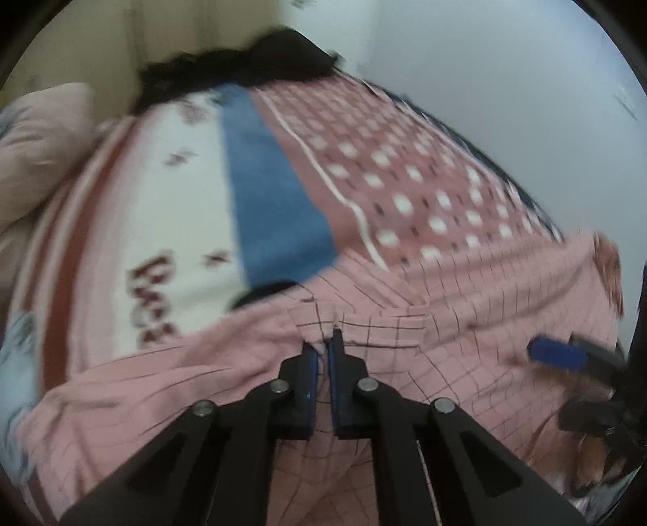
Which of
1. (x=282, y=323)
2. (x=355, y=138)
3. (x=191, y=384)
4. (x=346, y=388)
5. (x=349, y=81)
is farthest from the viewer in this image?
(x=349, y=81)

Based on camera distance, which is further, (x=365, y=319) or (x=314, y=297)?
(x=314, y=297)

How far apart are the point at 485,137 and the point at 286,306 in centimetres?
178.0

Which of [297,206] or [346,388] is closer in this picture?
[346,388]

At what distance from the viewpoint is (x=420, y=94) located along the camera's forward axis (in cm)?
152.8

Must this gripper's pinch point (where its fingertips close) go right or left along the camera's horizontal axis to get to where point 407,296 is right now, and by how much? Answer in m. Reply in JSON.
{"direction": "right", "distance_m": 0.060}

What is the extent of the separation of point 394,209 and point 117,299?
0.286m

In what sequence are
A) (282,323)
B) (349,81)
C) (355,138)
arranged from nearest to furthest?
(282,323) → (355,138) → (349,81)

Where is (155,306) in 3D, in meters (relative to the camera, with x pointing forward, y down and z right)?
(0.178, 0.029, -0.144)

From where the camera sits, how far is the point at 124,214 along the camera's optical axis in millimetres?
241

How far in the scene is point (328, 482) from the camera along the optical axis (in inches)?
4.02

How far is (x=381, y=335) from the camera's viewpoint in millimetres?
140

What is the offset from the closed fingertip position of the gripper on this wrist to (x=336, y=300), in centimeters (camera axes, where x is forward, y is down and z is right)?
(4.3, -1.5, 1.0)

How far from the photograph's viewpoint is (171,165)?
293 millimetres

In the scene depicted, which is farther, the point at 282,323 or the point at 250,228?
the point at 250,228

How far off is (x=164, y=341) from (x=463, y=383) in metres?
0.217

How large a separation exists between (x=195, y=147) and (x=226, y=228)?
0.685ft

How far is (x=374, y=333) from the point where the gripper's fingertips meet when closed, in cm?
3.3

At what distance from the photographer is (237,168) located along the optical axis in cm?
27.9

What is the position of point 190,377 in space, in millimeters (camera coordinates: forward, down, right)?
(124, 63, -79)

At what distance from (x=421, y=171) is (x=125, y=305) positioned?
0.361 m

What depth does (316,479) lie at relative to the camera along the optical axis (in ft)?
0.337

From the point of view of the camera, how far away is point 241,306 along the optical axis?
18.0cm

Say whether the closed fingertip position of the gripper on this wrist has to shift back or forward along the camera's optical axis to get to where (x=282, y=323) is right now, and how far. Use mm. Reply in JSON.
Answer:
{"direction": "forward", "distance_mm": 29}

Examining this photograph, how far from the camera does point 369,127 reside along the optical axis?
349 millimetres

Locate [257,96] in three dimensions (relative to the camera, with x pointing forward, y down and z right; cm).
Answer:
(45.8, -41.0, -14.9)

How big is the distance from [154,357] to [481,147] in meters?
1.897
